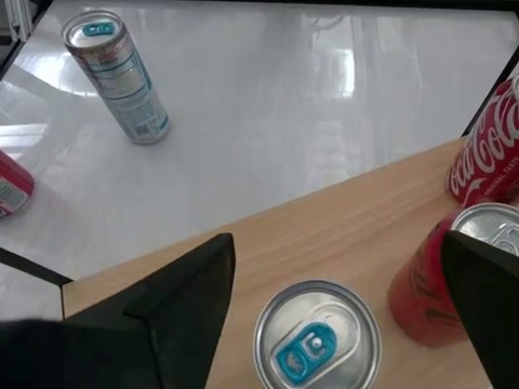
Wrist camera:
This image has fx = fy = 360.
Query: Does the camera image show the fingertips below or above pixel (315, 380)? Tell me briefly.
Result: In the camera image, the fingertips are above pixel (315, 380).
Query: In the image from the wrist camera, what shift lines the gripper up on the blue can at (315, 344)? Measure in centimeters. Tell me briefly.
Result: About 0.6 centimeters to the left and 5.0 centimeters down.
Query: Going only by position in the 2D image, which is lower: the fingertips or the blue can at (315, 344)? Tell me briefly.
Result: The blue can at (315, 344) is lower in the 2D image.
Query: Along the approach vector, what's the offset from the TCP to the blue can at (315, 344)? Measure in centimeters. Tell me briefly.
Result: 1.5 centimeters or so.
